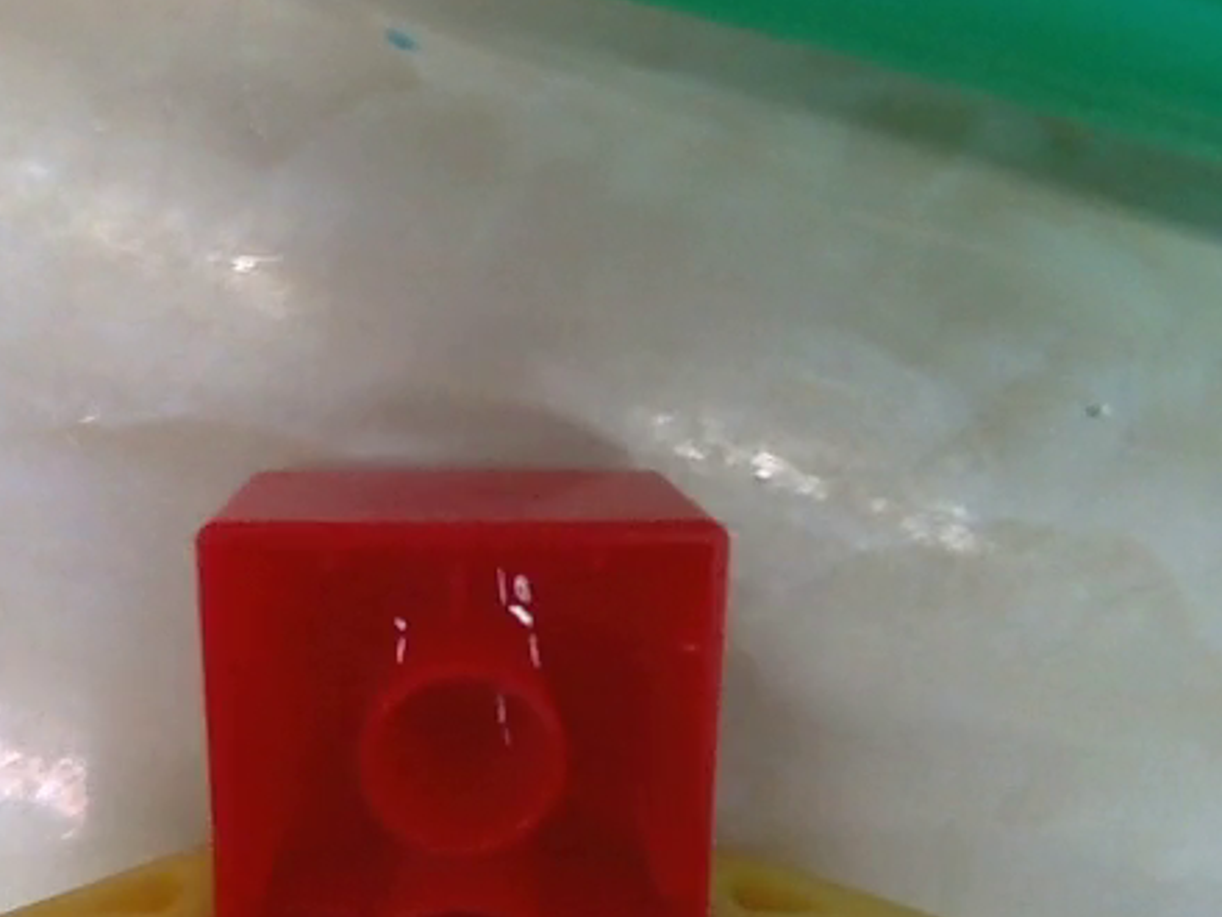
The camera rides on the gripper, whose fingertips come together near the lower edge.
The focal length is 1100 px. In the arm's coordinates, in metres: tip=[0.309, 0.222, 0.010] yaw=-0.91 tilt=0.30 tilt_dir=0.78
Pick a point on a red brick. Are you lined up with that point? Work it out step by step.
Red brick: at (456, 640)
Spot straight below the gripper: (457, 897)
Offset right in the image ≈ 0.001 m
Offset up in the image ≈ 0.029 m
Image right, in the arm's axes = (cos(yaw), sin(yaw)) = (cos(-0.91), sin(-0.91)) = (0.614, -0.790)
Image up, in the arm's axes = (-sin(yaw), cos(yaw)) = (0.790, 0.614)
Move = offset right × image right + offset up × image up = 0.001 × (0.614, -0.790) + 0.029 × (0.790, 0.614) = (0.024, 0.017) m
New position = tip + move = (0.309, 0.222) + (0.024, 0.017) = (0.333, 0.239) m
Length of the move = √(0.024² + 0.017²) = 0.029 m
Lined up (within 0.02 m)? 0.029 ≥ 0.02, so no
